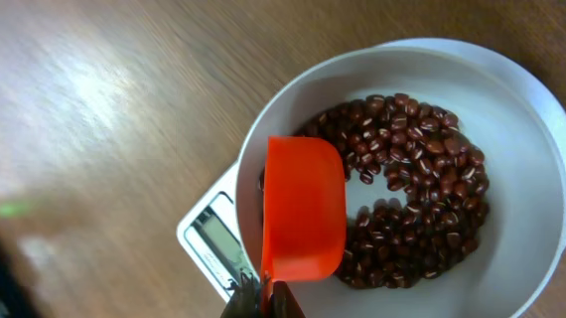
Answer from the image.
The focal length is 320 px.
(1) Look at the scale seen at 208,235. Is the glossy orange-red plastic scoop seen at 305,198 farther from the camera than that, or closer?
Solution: closer
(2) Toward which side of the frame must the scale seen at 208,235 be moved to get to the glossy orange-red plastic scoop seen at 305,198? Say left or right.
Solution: right
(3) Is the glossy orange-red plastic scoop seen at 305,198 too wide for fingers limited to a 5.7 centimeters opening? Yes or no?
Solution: no
